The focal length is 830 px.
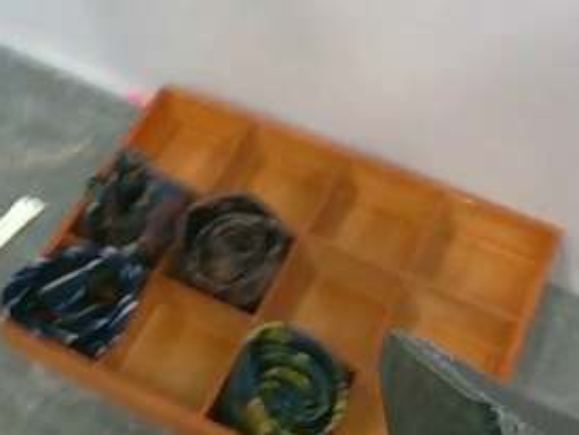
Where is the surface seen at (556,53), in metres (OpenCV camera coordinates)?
(0.162, -0.101, 0.542)

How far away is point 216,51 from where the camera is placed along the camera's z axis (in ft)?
2.255

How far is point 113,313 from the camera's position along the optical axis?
0.587 meters

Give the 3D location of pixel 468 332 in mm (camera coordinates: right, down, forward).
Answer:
(132, 87, 650)

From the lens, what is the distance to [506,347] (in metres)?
0.618

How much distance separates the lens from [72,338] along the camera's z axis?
585 millimetres

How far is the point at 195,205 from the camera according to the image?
2.041ft

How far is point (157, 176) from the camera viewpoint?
2.064 ft

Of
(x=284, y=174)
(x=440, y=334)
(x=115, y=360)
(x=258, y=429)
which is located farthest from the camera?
(x=284, y=174)

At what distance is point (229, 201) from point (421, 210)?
167 millimetres

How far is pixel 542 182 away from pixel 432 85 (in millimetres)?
109

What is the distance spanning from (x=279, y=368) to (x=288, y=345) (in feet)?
0.057

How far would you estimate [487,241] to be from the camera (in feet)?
2.270

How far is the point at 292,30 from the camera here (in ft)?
2.071

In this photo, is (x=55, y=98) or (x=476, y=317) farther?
(x=55, y=98)

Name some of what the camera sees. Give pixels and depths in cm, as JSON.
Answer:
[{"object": "orange divided tray", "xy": [501, 284], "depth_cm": 68.0}]

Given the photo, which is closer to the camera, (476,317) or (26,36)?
(476,317)

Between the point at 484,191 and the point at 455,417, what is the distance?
22.27 inches
